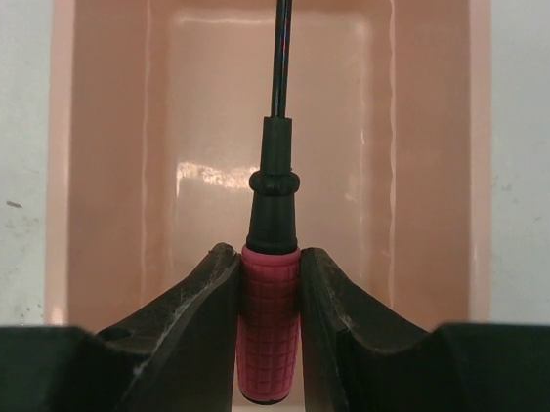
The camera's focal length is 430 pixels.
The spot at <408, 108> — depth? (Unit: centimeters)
It's 29.1 cm away.
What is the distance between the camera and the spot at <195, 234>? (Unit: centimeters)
Roughly 34.2 cm.
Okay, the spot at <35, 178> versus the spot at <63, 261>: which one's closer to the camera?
The closer one is the spot at <63, 261>.
